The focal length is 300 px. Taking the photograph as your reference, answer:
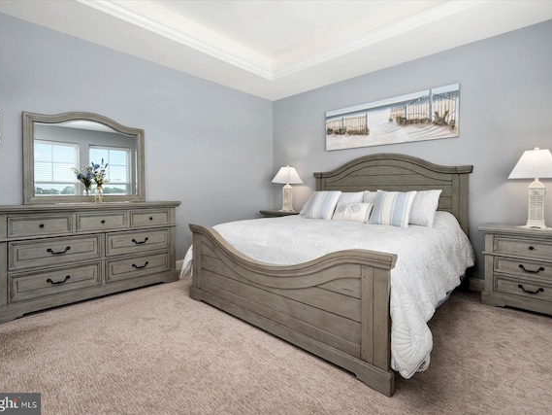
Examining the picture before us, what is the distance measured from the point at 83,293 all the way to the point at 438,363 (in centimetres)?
288

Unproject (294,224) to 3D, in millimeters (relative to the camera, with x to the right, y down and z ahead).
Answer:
(166, 146, 2664)

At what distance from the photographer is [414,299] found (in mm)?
1539

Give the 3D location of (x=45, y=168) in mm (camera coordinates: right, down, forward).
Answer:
(-2128, -358, 2835)

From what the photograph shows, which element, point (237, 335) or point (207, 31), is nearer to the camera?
point (237, 335)

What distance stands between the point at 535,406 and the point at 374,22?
10.9 ft

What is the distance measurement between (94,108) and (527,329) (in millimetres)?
4238

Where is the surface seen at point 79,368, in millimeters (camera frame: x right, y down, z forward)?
(-1113, 912, 1734)

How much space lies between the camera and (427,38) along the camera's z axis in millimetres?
2904

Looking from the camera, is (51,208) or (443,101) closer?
(51,208)

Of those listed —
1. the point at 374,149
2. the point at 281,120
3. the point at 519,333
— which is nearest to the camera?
the point at 519,333

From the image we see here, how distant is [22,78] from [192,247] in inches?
82.5

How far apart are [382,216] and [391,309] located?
1.42m

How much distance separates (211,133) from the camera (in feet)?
13.6

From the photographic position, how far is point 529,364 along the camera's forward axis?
1.68 meters

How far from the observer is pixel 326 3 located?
2.83m

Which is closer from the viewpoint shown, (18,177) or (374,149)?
(18,177)

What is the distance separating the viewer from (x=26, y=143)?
272cm

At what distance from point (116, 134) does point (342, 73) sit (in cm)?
276

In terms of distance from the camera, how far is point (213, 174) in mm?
4186

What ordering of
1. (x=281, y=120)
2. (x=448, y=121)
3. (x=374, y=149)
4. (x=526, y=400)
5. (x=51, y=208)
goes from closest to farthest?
(x=526, y=400), (x=51, y=208), (x=448, y=121), (x=374, y=149), (x=281, y=120)

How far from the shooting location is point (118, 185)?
3.26 metres

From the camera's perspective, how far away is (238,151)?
448cm
